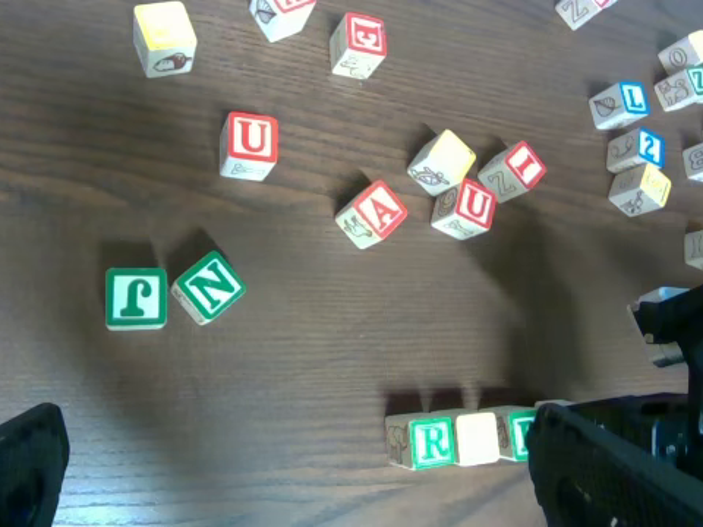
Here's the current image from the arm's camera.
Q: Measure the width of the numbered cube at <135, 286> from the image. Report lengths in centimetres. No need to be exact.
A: It measures about 3 centimetres.
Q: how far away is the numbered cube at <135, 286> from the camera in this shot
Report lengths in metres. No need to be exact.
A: Maybe 0.25 metres.
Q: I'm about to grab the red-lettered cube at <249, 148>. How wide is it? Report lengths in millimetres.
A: Looks like 34 millimetres.
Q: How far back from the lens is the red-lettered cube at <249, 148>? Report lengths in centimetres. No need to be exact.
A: Roughly 28 centimetres.
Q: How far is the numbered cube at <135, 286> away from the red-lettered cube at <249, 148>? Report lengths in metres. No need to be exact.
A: Just about 0.10 metres.
